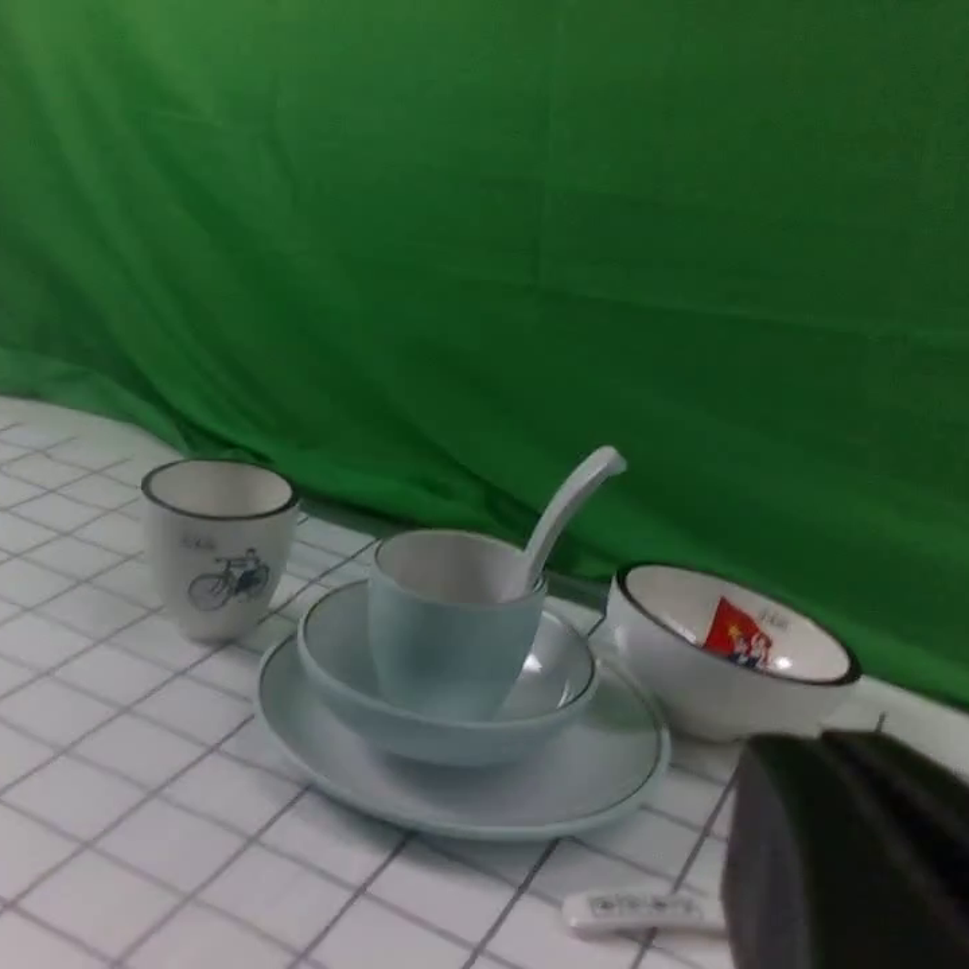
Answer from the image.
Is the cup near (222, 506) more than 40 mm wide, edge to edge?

Yes

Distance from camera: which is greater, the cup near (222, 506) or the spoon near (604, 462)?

The cup

